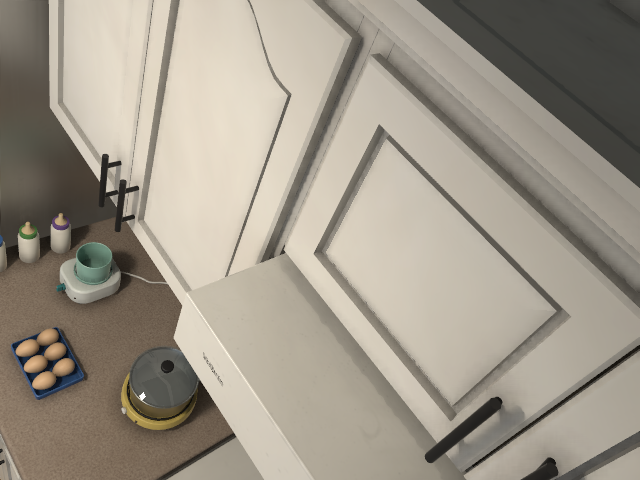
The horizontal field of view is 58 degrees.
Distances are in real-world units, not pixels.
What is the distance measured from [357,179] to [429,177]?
0.106 m

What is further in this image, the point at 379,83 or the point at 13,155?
the point at 13,155

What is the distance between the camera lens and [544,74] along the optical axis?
0.490 metres

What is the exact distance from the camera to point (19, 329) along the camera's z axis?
1.531 meters

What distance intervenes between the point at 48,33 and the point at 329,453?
1181 mm

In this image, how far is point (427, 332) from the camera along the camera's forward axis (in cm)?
64.7

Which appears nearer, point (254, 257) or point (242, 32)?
point (242, 32)

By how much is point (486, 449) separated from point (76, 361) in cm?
120.0

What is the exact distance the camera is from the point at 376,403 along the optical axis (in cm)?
72.5

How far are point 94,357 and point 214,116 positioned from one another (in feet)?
3.200

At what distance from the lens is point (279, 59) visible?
0.696 meters

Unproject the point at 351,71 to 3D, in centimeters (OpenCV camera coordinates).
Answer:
(3.5, -18.8, 64.2)

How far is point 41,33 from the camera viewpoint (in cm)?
132.6

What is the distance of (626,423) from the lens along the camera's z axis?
49.7cm

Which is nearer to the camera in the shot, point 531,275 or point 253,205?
point 531,275

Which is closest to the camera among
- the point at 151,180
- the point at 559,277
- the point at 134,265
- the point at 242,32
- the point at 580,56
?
the point at 559,277

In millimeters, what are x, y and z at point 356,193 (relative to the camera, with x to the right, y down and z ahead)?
(43, -55, 684)

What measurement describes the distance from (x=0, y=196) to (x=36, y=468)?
744 millimetres

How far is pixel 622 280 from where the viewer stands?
48.0cm

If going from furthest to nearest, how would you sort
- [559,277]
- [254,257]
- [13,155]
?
[13,155]
[254,257]
[559,277]

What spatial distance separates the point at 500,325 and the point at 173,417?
1.107 meters

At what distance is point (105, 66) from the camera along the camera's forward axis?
1072 millimetres

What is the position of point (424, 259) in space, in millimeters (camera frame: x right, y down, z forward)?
(112, 21, 617)
